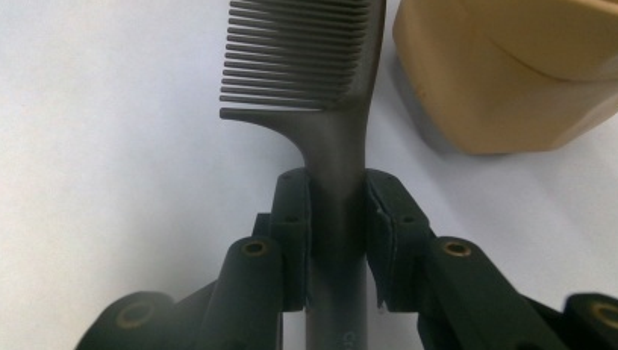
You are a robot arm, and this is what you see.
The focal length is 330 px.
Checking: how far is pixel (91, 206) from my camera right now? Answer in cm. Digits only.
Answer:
14.7
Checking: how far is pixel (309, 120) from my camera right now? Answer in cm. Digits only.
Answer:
8.6
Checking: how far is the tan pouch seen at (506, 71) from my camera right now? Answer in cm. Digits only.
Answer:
8.4
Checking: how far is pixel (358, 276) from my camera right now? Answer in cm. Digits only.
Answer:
9.1
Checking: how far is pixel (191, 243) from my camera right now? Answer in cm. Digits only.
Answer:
13.9
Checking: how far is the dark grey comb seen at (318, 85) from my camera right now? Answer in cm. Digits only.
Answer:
8.7
